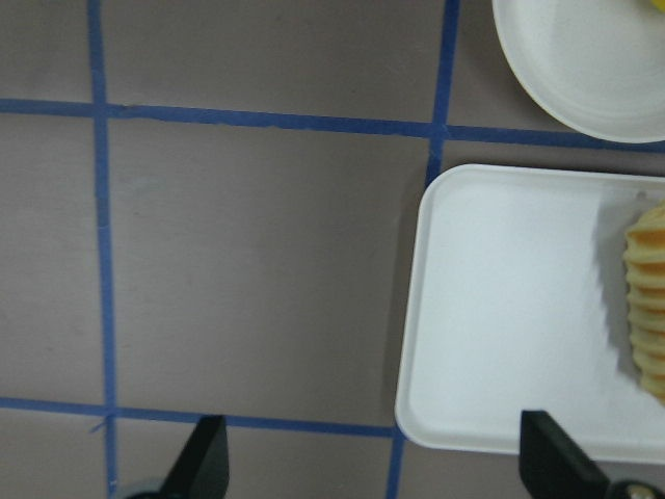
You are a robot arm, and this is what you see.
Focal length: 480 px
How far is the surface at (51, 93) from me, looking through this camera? approximately 33.7 centimetres
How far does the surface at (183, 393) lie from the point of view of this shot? approximately 39.2 centimetres
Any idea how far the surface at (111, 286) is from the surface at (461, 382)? approximately 28.4 centimetres
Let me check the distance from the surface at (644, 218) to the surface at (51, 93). approximately 42.4 centimetres
